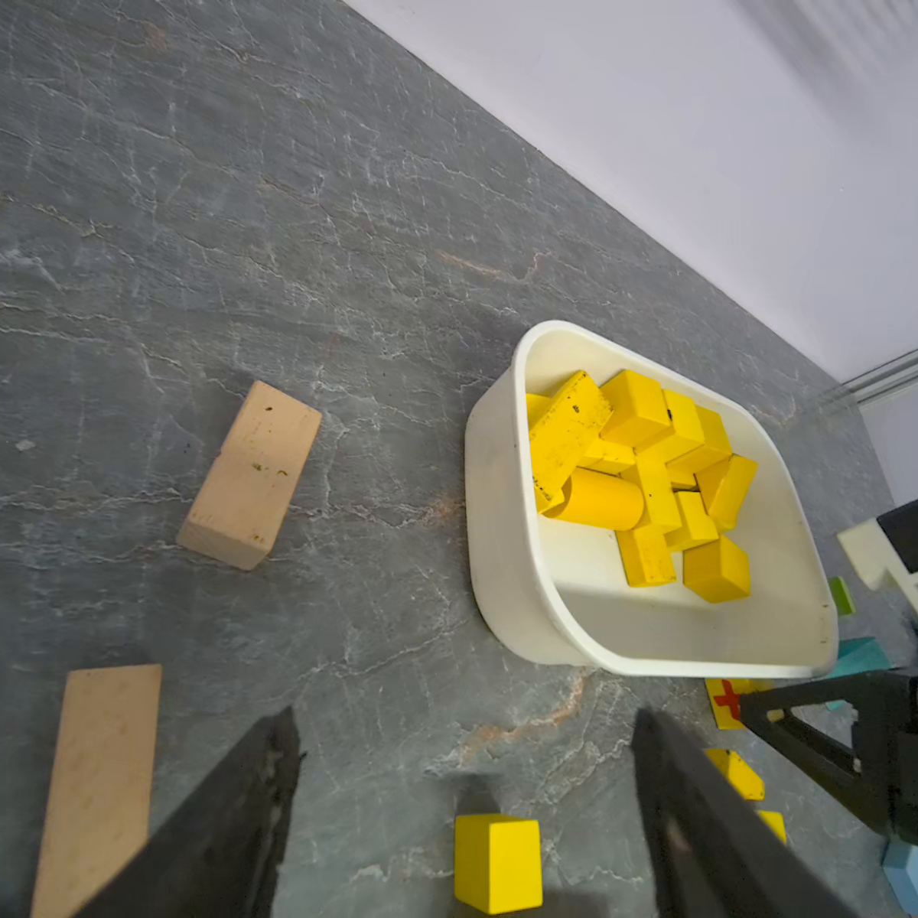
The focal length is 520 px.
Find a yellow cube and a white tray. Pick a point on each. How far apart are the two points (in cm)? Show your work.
Yellow cube: pixel (498, 862), depth ≈ 18.9 cm
White tray: pixel (486, 518), depth ≈ 24.3 cm
Gap in the image plane ≈ 11.2 cm
Depth gap = 24.3 - 18.9 = 5.4 cm
Distance = √(gap in the image plane² + depth gap²) = √(11.2² + 5.4²) = 12.4 cm
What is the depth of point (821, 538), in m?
0.510
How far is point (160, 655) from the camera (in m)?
0.178
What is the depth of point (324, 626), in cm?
21.2
